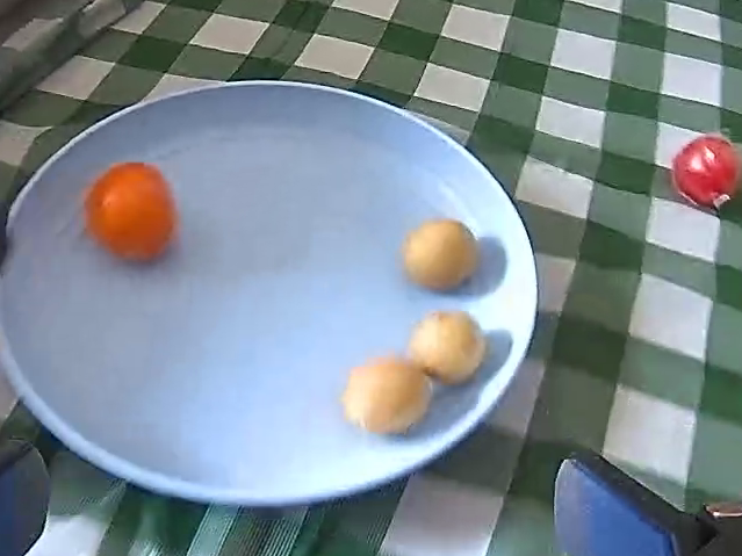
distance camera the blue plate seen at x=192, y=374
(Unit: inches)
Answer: Approx. 11.7in
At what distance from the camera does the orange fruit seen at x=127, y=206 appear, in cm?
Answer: Approx. 31.8cm
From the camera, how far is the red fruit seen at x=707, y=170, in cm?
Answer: Approx. 35.8cm
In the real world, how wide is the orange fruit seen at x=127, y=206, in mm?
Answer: Approx. 34mm
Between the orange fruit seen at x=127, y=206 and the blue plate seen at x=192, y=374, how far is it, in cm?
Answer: Approx. 6.8cm
